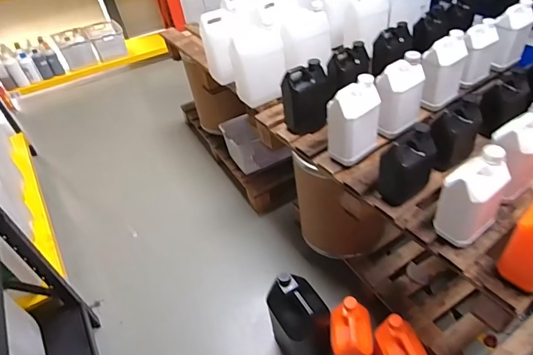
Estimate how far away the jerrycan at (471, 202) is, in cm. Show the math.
Opposite edges: (495, 144), (454, 246)
Actual span ≈ 27.6 cm
Span in pixels = √((495 − 454)² + (246 − 144)²) = 110 px
Focal length ≈ 380 px
Distance = focal length × actual span ÷ span in pixels = 380 × 27.6 ÷ 110 = 95.3 cm
